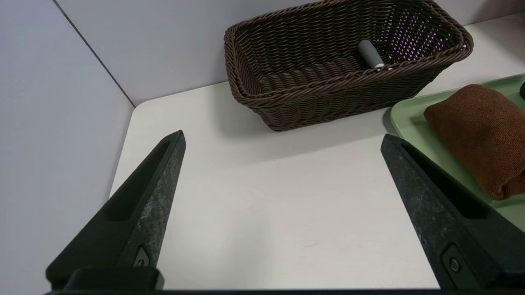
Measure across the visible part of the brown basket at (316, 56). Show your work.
Physical size ≈ 29.5 cm
Edges: (229, 82), (464, 29)
Apparent size = √((464 - 229)² + (82 - 29)²) = 241 px
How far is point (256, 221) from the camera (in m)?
0.33
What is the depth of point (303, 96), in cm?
30.4
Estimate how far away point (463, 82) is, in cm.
39.5
